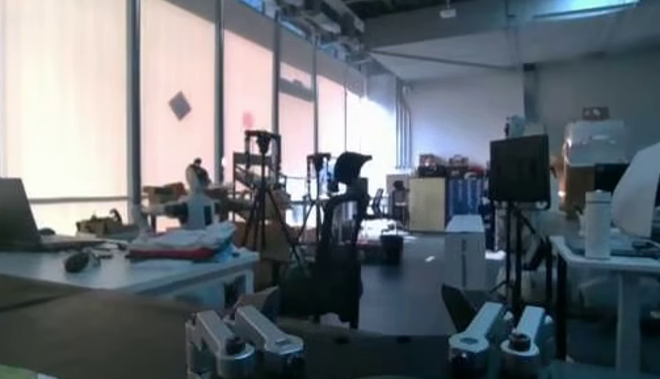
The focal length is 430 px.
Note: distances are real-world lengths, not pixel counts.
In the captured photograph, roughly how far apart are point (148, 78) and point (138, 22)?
0.585 m

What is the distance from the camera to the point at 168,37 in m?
5.160

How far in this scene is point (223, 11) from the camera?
5915mm

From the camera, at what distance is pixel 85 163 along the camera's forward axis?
428.4 cm

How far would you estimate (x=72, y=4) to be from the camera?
4174 millimetres

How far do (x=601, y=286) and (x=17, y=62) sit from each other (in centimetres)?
507.5

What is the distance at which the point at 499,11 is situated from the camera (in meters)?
6.215

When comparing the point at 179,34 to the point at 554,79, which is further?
the point at 554,79

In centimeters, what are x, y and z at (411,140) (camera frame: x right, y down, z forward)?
(150.9, -89.7, 796.9)

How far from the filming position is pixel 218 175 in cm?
578.5

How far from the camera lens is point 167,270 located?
47.18 inches

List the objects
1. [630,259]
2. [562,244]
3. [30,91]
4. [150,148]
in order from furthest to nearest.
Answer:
[150,148] → [30,91] → [562,244] → [630,259]

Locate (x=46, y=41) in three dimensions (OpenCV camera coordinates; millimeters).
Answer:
(-2567, -1343, 3967)

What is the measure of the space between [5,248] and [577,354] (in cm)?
285.9

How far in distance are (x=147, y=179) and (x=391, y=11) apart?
4778 millimetres

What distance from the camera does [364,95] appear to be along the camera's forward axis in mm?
8172

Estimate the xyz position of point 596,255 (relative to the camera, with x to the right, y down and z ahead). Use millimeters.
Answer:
(775, 190, 1225)

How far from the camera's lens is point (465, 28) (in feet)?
21.277

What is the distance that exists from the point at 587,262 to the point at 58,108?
4454mm

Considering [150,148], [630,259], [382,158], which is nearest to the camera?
[630,259]

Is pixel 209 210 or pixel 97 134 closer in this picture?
pixel 209 210

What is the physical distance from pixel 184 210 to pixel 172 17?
10.142ft

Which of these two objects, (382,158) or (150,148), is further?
(382,158)
